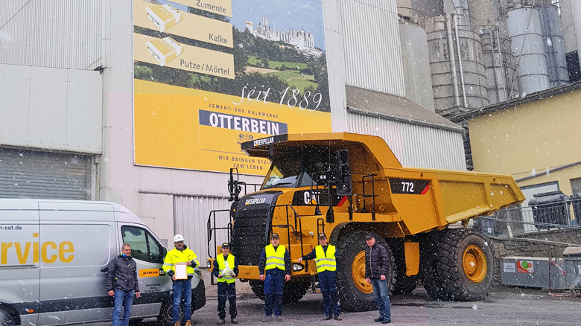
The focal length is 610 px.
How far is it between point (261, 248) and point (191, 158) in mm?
7018

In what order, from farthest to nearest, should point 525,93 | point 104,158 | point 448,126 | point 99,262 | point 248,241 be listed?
point 525,93 → point 448,126 → point 104,158 → point 248,241 → point 99,262

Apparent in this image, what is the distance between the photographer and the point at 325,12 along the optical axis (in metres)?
22.4

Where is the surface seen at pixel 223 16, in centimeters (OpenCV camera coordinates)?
(-209, -461, 1912)

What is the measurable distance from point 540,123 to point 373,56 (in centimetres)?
744

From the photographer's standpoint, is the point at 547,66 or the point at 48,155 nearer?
the point at 48,155

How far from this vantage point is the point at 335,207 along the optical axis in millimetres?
11610

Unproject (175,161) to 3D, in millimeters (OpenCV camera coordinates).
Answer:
(-3240, -53, 17195)

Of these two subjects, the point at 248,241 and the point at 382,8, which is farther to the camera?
the point at 382,8

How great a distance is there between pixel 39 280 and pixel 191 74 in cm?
1002

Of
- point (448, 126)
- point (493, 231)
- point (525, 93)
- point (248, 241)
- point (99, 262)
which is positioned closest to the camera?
point (99, 262)

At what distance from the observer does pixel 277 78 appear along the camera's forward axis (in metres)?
20.2

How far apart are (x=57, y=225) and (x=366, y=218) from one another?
5.57 m

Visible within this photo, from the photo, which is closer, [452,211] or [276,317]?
[276,317]

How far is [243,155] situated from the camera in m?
18.9

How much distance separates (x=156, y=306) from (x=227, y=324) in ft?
4.27

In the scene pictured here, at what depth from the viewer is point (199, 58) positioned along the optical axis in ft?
59.7

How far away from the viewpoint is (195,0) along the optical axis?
18.5 m

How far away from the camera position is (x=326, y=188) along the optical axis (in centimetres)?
1160

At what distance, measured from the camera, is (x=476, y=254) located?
13627mm

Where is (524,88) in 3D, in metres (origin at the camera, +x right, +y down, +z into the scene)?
(14.33, -4.58, 37.38)

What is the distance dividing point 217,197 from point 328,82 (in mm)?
6284

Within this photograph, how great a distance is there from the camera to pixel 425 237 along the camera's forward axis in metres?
13.3
